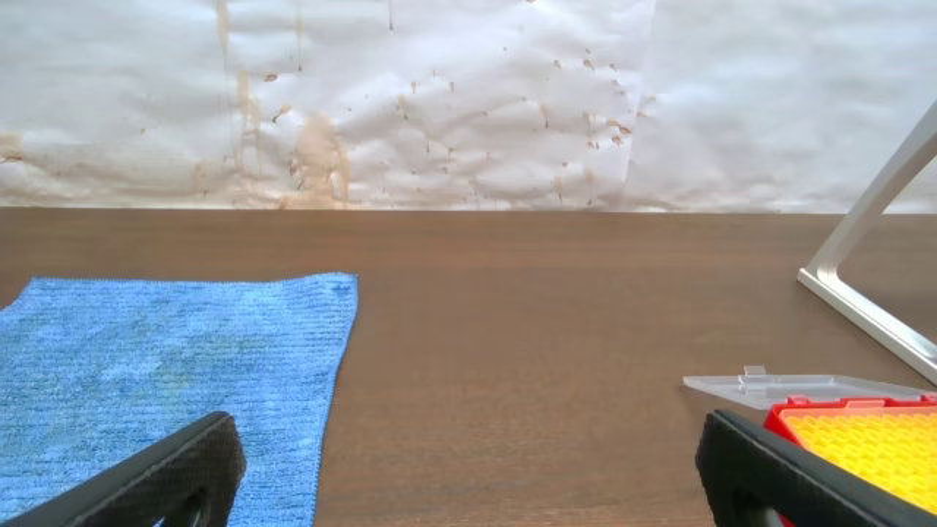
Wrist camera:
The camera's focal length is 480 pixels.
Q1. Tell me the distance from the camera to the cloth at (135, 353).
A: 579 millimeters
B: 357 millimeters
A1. B

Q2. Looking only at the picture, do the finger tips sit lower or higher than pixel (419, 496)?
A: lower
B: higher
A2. B

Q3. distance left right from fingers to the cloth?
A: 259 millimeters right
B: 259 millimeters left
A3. B

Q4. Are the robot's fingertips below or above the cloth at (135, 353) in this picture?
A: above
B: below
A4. B

